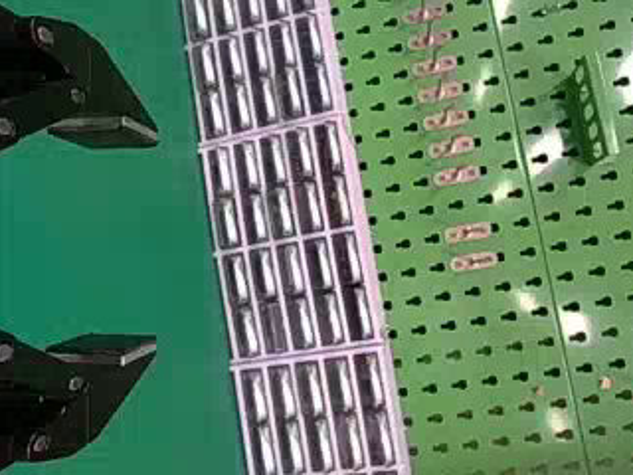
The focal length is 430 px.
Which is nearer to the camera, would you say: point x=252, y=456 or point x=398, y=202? The nearer one is point x=252, y=456.
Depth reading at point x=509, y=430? Looks like 26.6 inches.
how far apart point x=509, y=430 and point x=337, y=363 13.0 inches or so.
